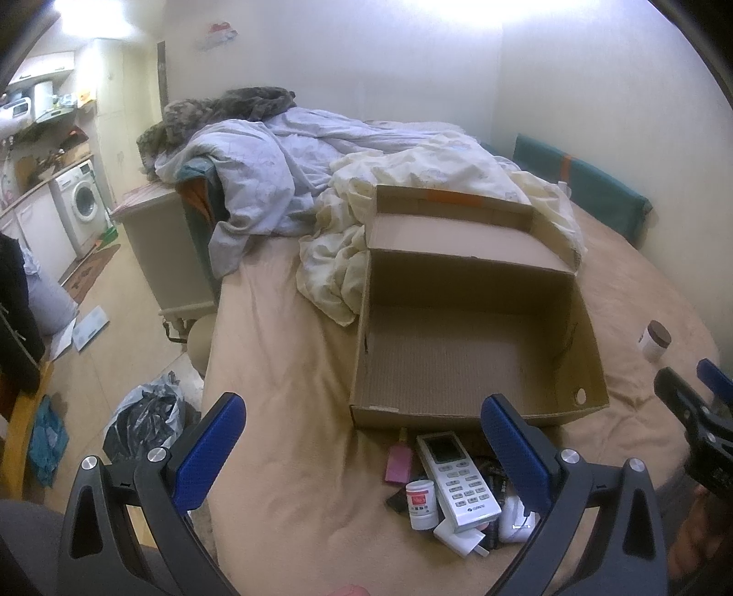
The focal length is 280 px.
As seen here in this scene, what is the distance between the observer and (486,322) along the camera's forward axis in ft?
1.256

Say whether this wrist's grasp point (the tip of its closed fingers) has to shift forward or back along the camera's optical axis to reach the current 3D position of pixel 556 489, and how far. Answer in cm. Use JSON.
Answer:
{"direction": "back", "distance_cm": 7.8}

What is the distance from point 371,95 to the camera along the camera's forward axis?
1329 millimetres

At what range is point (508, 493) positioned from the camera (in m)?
0.224

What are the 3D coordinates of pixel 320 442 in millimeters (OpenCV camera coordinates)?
(-46, 140, 280)

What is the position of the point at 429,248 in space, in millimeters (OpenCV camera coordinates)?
(79, -75, 326)

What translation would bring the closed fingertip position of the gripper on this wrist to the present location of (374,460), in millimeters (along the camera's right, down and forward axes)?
(12, 121, 137)

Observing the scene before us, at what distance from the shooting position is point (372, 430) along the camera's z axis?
0.293 m

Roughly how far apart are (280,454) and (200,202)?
45.1 centimetres

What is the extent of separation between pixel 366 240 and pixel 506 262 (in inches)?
6.80

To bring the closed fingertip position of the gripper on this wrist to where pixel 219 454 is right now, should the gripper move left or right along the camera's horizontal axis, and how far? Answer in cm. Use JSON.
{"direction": "left", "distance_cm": 4.9}

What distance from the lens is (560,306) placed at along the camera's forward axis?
1.081 ft

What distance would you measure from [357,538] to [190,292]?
914 mm

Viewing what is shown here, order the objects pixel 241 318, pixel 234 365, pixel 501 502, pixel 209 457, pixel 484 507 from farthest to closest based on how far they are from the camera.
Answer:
pixel 241 318, pixel 234 365, pixel 501 502, pixel 484 507, pixel 209 457

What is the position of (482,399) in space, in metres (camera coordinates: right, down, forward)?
(0.147, 0.109, 0.317)

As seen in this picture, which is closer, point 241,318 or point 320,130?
point 241,318

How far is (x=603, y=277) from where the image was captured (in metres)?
0.540

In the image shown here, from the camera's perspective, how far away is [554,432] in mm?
276

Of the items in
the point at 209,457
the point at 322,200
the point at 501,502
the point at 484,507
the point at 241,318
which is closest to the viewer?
the point at 209,457

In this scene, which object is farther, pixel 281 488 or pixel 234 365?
pixel 234 365

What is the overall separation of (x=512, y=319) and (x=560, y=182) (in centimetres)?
119.5

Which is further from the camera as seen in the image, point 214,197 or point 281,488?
point 214,197

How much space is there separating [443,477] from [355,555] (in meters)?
0.115

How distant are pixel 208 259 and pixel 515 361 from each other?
0.588 metres

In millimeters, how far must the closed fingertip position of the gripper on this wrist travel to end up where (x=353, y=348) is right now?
250

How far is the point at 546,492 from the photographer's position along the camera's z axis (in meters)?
0.054

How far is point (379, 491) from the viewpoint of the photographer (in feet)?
0.793
